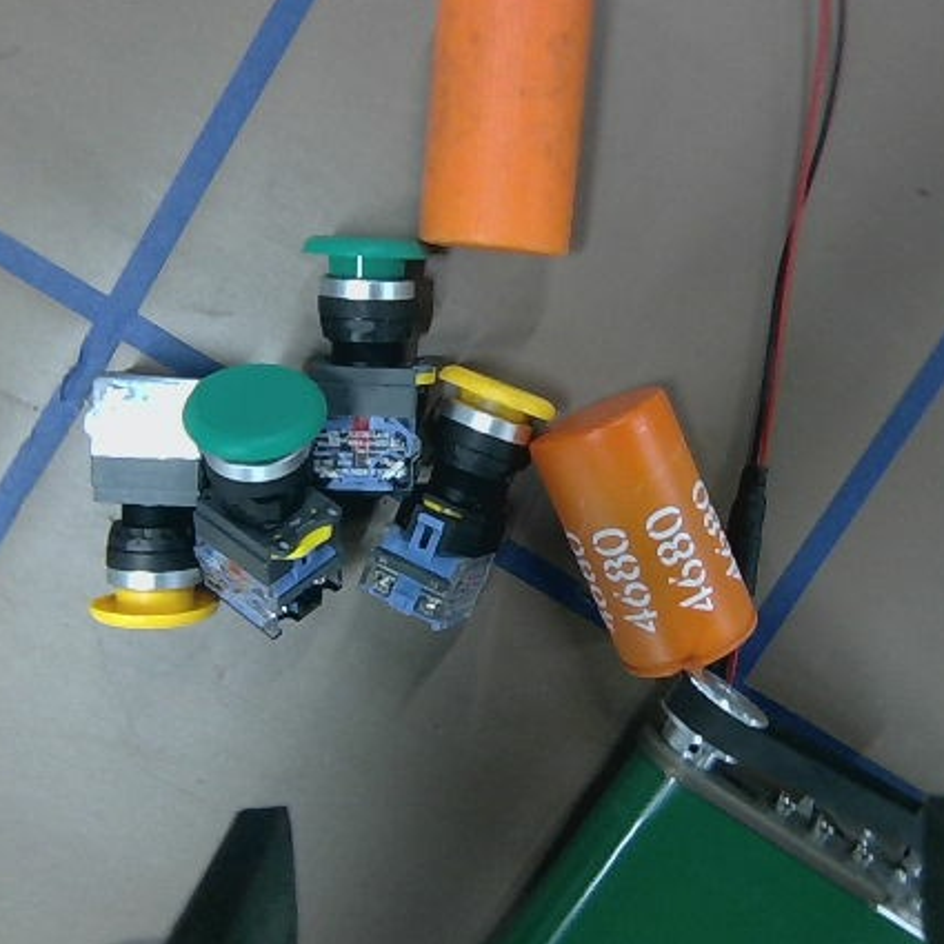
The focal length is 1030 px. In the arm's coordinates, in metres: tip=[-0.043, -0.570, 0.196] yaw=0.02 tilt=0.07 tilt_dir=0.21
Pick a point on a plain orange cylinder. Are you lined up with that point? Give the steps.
Plain orange cylinder: at (516, 5)
Where the gripper would land: (521, 567)
Error right in the image ~ -0.001 m
Error up in the image ~ 0.167 m
Image right, in the arm's axes = (cos(yaw), sin(yaw)) = (cos(0.02), sin(0.02)) = (1.000, 0.020)
Image up, in the arm's axes = (-sin(yaw), cos(yaw)) = (-0.020, 1.000)
Move = error right * image right + error up * image up = -0.001 * (1.000, 0.020) + 0.167 * (-0.020, 1.000) = (-0.004, 0.167) m
Target = tip + move = (-0.043, -0.570) + (-0.004, 0.167) = (-0.047, -0.403) m
Distance to move = sqrt((-0.004)**2 + 0.167**2) = 0.167 m
Lined up (within 0.02 m)? 0.167 >= 0.02, so no
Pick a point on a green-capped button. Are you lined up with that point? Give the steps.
Green-capped button: at (249, 416)
Where the gripper would land: (521, 567)
Error right in the image ~ -0.076 m
Error up in the image ~ 0.058 m
Image right, in the arm's axes = (cos(yaw), sin(yaw)) = (cos(0.02), sin(0.02)) = (1.000, 0.020)
Image up, in the arm's axes = (-sin(yaw), cos(yaw)) = (-0.020, 1.000)
Move = error right * image right + error up * image up = -0.076 * (1.000, 0.020) + 0.058 * (-0.020, 1.000) = (-0.077, 0.056) m
Target = tip + move = (-0.043, -0.570) + (-0.077, 0.056) = (-0.120, -0.514) m
Distance to move = sqrt((-0.077)**2 + 0.056**2) = 0.095 m
Lined up (within 0.02 m)? 0.095 >= 0.02, so no
